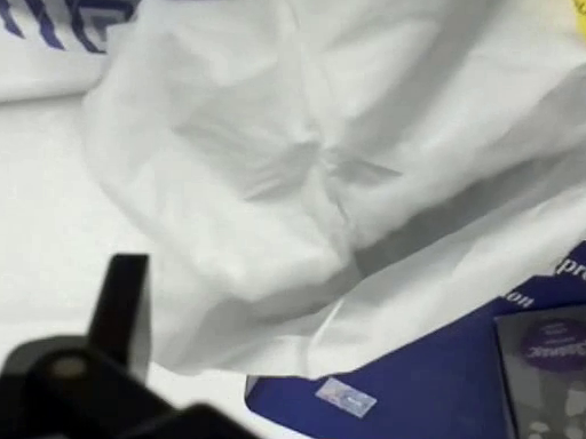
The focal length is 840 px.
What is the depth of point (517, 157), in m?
0.305
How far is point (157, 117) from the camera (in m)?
0.331
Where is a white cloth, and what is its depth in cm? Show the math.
Position in the image: (349, 121)
Endpoints: (144, 232), (580, 34)
Apparent size = sqrt((580 - 144)**2 + (232 - 34)**2) = 479 px
Real size ~ 18.2 cm
Distance = focal length * real size / apparent size = 840 * 18.2 / 479 = 31.9 cm
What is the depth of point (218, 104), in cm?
33.3
